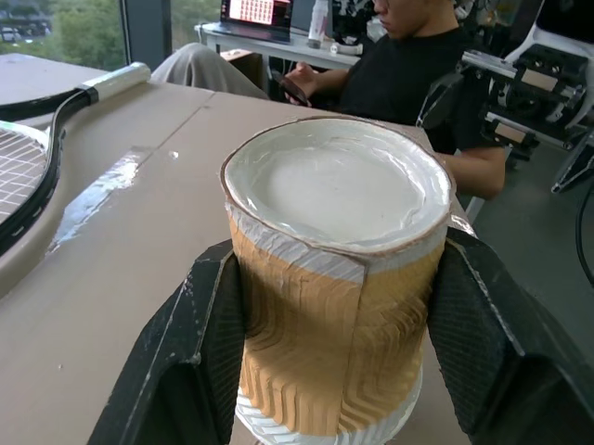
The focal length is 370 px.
Q1. How far is the surface at 353,430 located from the seated person at 408,65? A rough figure will do.
A1. Estimated: 92 cm.

Q2. How far is the surface at 379,138 located from the surface at 436,17? A rough figure will do.
A2. Estimated: 92 cm.

Q3. How far is the surface at 58,307 located from the surface at 278,247? A rough figure will do.
A3. Estimated: 24 cm.

Q4. How far is the surface at 360,65 located from the surface at 251,351? A rough figure will do.
A4. Estimated: 104 cm.

Q5. What's nearer the camera in this picture, the seated person at 408,65 or the surface at 360,65?
A5. The seated person at 408,65 is the nearer one.

Q6. At what distance from the camera does the surface at 251,351 appear? A rough figure will do.
A6. About 9 cm from the camera.

Q7. Is the surface at 278,247 located more distant from the camera compared to the surface at 379,138? Reply YES or NO.
A7. NO

Q8. Say the depth of the surface at 353,430. A rough figure will do.
A8. That's 9 cm.

